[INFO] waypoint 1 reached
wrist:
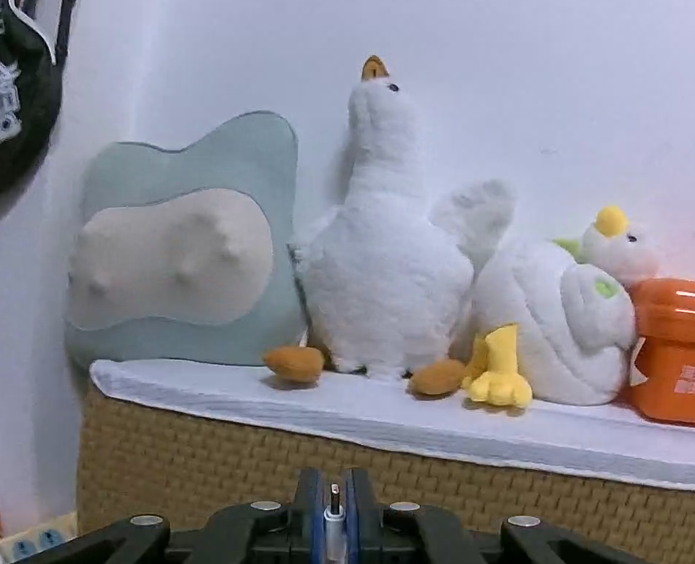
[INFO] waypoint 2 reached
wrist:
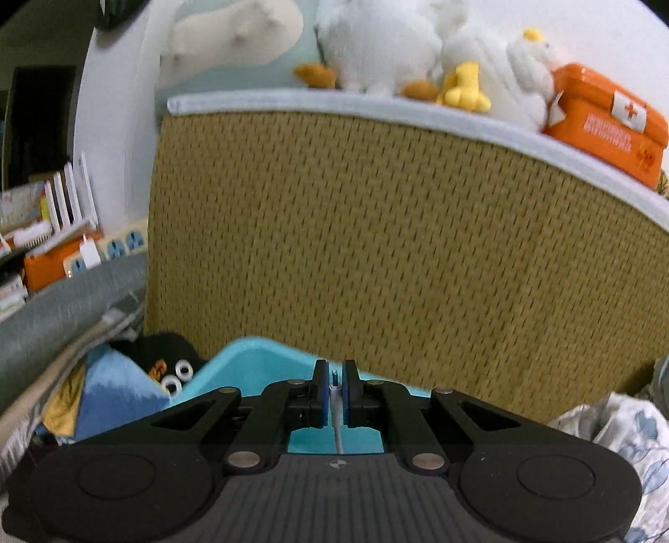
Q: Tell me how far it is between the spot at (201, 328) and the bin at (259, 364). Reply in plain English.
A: Around 0.189 meters, point to point.
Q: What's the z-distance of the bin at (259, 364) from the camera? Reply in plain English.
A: Roughly 0.313 meters.
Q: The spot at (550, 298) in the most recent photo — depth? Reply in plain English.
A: About 0.298 meters.
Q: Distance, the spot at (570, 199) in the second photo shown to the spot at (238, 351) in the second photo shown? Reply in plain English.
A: It comes to 0.390 meters.
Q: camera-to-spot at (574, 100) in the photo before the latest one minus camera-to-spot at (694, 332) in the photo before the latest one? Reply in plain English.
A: Around 0.148 meters deeper.
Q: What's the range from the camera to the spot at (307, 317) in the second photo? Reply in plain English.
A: Around 0.390 meters.
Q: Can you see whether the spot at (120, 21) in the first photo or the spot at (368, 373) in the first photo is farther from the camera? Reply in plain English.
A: It would be the spot at (120, 21) in the first photo.
